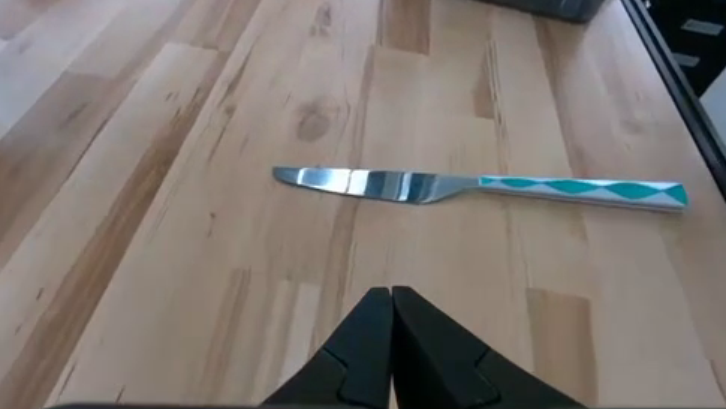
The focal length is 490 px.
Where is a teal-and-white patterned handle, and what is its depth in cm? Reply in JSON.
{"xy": [641, 194], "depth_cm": 26.9}
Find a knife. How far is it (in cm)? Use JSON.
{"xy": [418, 189], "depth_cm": 26.1}
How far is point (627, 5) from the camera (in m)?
0.451
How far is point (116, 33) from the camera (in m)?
0.320
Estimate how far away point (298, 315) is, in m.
0.205
